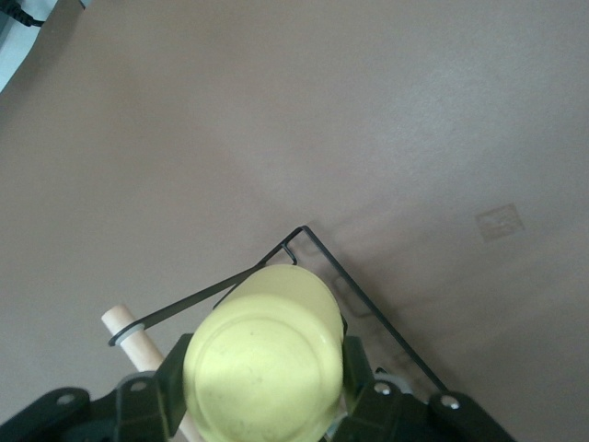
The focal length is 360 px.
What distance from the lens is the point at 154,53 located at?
36.8 cm

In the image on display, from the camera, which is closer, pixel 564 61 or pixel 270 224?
pixel 564 61

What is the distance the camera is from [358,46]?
11.98 inches

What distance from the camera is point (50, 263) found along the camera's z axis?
438mm

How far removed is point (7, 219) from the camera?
45.4 cm

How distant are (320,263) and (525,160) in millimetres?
184

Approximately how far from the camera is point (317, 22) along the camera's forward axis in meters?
0.31

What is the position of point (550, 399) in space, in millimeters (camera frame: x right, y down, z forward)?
(200, 139, 278)

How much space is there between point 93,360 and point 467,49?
1.672 ft

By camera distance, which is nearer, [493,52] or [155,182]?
[493,52]

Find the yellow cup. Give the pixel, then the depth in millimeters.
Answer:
(261, 354), 128 millimeters

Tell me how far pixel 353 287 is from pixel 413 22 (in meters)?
0.23

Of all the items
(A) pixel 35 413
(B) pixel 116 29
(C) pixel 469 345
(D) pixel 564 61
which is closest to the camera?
(A) pixel 35 413

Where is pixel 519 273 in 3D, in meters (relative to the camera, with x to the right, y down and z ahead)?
(0.175, 0.040, 0.278)

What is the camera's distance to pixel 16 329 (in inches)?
18.33

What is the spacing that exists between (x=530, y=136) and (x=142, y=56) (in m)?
0.37

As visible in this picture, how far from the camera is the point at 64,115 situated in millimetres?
414

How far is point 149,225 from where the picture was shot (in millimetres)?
388
